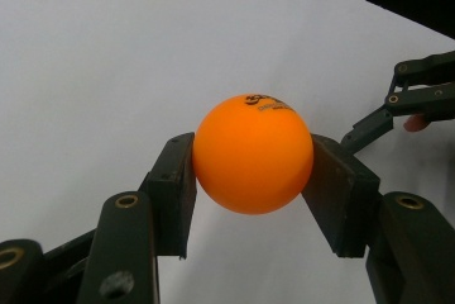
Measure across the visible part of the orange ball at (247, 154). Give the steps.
Physical span ≈ 3.9 cm
Endpoints: (192, 154), (312, 154)
Apparent span = 312 - 192 = 120 px
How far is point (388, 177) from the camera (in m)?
0.215
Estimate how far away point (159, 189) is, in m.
0.074
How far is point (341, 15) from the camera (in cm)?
29.8
